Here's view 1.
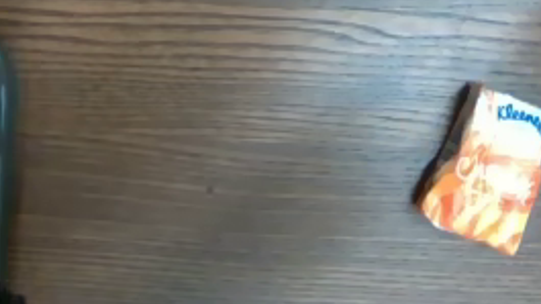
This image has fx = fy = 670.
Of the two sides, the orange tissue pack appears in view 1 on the right.
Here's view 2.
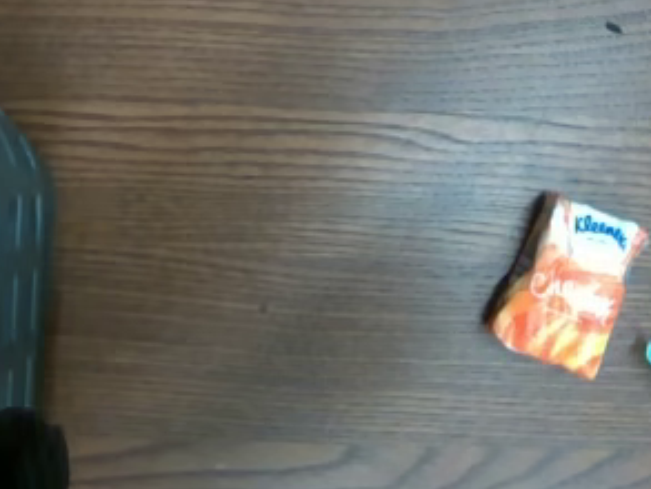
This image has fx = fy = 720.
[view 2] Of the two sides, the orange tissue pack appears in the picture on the right.
